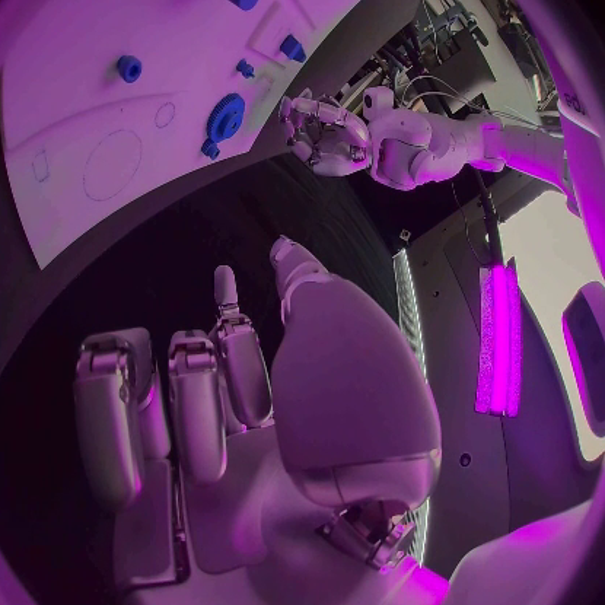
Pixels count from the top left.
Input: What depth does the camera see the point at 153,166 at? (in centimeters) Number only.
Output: 16.5
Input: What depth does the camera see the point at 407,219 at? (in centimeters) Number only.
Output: 245.3
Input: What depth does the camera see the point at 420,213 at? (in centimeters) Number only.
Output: 239.8
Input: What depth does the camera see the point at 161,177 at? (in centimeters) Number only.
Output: 19.0
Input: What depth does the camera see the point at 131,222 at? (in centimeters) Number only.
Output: 20.9
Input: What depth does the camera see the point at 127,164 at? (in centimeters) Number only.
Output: 12.5
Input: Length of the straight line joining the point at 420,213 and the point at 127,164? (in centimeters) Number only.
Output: 304.3
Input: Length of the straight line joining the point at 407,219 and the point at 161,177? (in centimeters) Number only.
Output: 290.2
